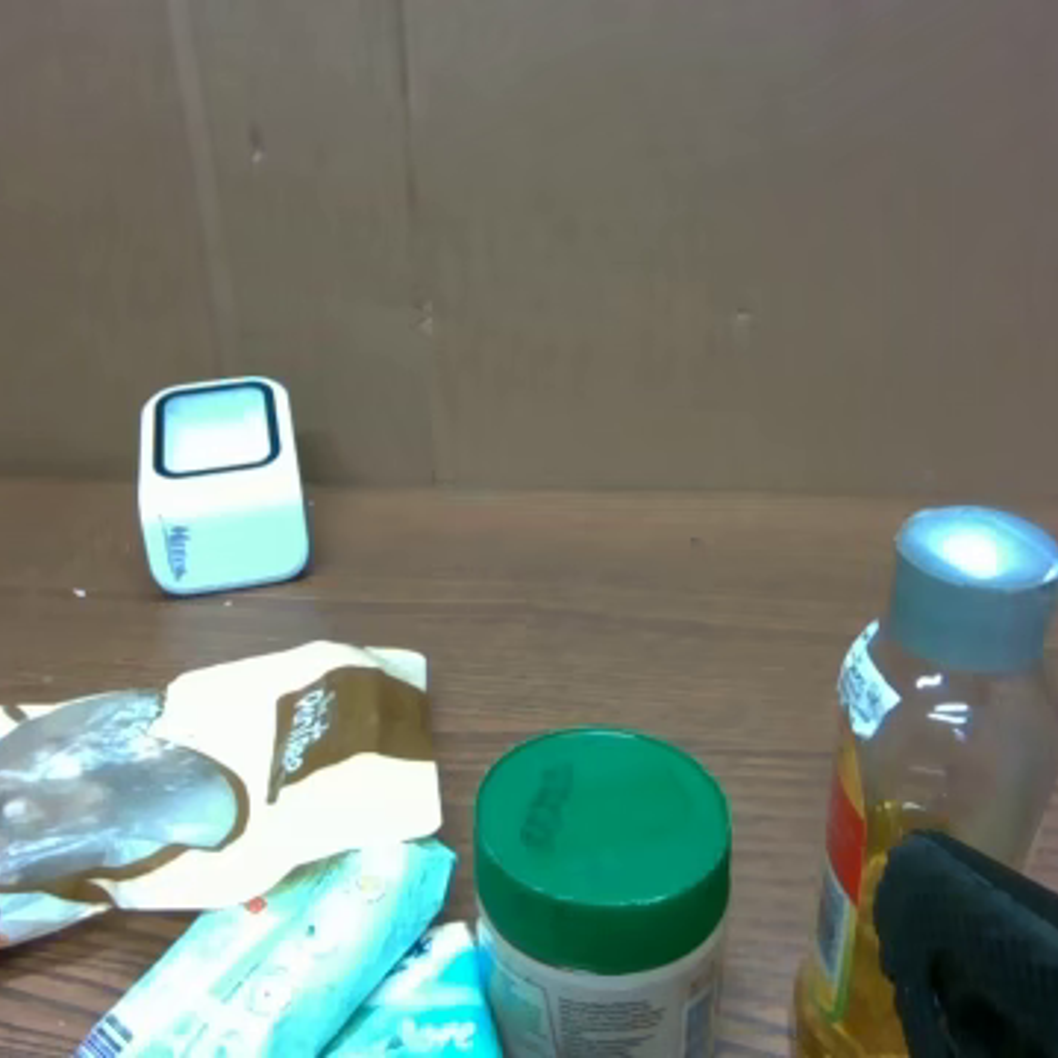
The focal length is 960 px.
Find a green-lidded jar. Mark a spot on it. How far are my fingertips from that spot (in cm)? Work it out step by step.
Where the fingertips would meet: at (421, 875), depth ~ 9.5 cm
Green-lidded jar: at (603, 821), depth ~ 24.2 cm
Ahead = object depth - fingertip depth = 24.2 - 9.5 = 14.7 cm
Right of the fingertips ~ 4.6 cm
Down from the fingertips ~ 4.0 cm
Straight-line distance = sqrt(ahead**2 + right**2 + down**2) = sqrt(14.7**2 + 4.6**2 + 4.0**2) = 15.9 cm
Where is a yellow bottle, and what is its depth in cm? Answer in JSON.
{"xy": [950, 715], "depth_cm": 19.9}
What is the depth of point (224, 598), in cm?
53.8
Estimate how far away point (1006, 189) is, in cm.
50.4
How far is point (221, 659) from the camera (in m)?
0.48
